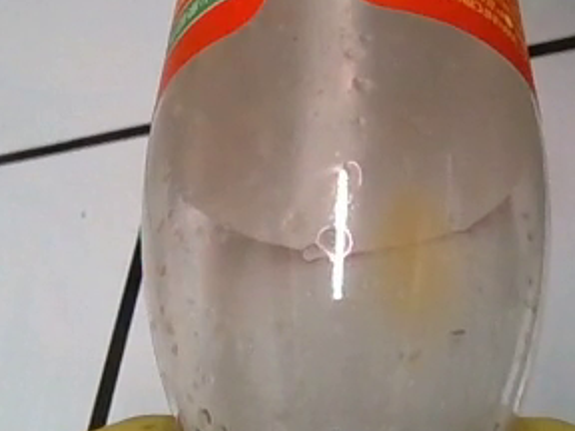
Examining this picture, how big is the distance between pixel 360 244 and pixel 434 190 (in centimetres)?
1.1

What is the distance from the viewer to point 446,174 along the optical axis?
0.089m

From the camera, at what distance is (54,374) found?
162mm

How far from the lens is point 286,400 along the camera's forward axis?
7.9 centimetres

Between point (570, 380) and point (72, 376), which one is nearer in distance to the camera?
point (570, 380)

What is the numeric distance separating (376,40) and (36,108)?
0.479ft

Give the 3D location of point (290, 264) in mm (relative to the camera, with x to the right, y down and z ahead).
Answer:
(0, 5, 83)

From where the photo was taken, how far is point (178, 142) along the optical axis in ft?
0.324

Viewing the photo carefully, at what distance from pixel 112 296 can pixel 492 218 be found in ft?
0.324

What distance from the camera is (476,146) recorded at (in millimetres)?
92

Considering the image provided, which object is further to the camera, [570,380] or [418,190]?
[570,380]

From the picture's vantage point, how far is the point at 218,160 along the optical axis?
9.3cm

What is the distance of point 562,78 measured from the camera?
147 mm

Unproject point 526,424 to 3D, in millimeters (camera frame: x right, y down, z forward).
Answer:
(27, 24, 90)

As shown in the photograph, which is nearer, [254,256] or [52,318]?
[254,256]

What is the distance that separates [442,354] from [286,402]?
1.7cm

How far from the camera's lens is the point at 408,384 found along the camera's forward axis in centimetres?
7.9
